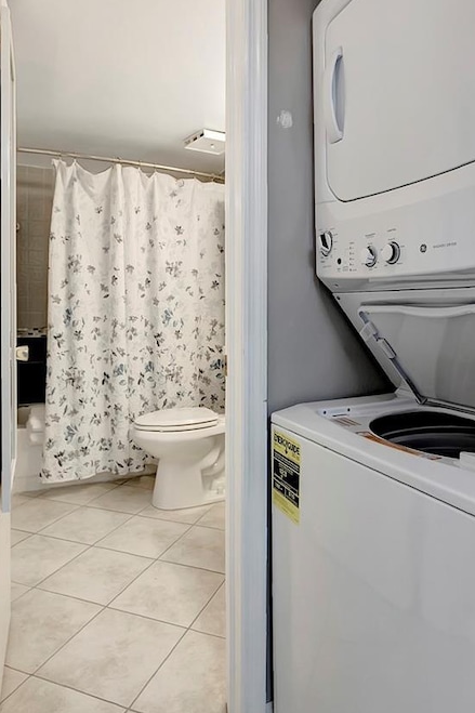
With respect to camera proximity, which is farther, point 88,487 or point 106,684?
point 88,487

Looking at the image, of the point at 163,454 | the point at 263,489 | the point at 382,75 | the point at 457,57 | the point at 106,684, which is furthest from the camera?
the point at 163,454

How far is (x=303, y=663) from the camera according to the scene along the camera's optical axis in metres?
1.19

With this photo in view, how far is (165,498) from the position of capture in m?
2.91

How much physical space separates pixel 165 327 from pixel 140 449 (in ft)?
2.59

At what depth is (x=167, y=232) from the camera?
3269 mm

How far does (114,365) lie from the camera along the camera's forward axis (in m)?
3.17

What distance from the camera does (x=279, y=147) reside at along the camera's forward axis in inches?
51.0

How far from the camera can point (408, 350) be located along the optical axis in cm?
125

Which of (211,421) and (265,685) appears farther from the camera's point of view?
(211,421)

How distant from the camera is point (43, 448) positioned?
3.10 meters

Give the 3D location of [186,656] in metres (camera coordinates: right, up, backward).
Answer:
(-0.16, -0.96, -1.73)

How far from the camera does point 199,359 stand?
3.45 meters

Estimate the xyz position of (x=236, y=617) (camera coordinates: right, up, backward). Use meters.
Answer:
(0.00, -0.68, -1.40)

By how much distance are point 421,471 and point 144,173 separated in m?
3.12

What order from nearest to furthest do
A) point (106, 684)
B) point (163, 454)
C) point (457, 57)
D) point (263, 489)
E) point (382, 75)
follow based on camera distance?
point (457, 57), point (382, 75), point (263, 489), point (106, 684), point (163, 454)

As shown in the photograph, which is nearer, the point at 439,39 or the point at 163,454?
the point at 439,39

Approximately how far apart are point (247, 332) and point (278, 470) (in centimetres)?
35

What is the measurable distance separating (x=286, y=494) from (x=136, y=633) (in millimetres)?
982

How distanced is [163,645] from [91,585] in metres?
0.50

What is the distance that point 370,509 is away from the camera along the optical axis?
35.4 inches

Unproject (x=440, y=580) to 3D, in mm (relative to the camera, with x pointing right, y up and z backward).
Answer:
(300, -325, -755)

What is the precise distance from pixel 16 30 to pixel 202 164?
186cm
